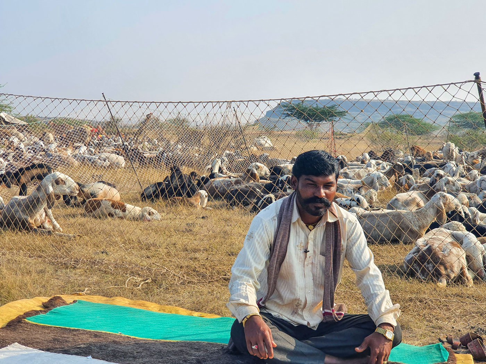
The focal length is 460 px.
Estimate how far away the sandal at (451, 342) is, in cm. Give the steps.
Edges: (439, 337), (461, 347)
Real size: about 19.0 cm
Size in pixels = sqrt((461 - 439)^2 + (347 - 337)^2) = 24 px
Distance from the camera = focal length * real size / size in pixels = 460 * 19.0 / 24 = 364.2 cm
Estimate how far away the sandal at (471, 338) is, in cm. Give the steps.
Edges: (460, 342), (481, 336)
Real size: about 16.4 cm
Size in pixels = sqrt((481 - 460)^2 + (342 - 336)^2) = 22 px
Distance from the camera = focal length * real size / size in pixels = 460 * 16.4 / 22 = 342.9 cm
